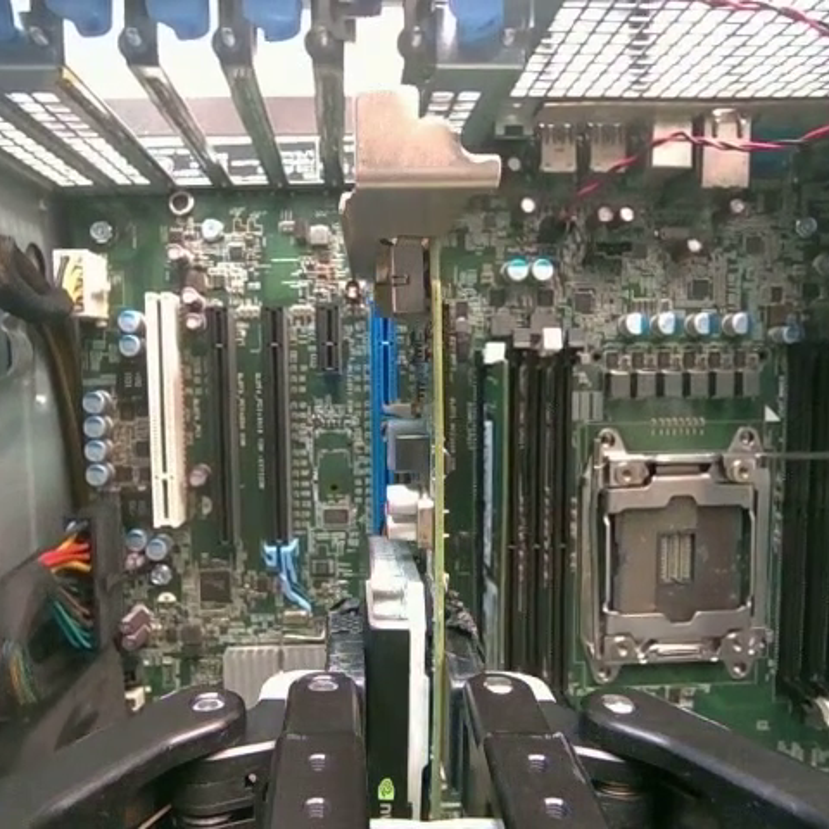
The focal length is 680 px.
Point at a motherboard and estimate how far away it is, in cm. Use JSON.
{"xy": [667, 346], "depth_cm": 26.3}
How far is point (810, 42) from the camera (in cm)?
18.2
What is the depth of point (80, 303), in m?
0.234
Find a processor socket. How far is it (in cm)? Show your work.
Pixel: (674, 525)
Opposite edges: (673, 454), (676, 663)
Size in pixels = √((676 - 673)² + (663 - 454)²) = 209 px
Real size ≈ 8.4 cm
Distance = focal length × real size / size in pixels = 680 × 8.4 / 209 = 27.3 cm
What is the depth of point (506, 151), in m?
0.245
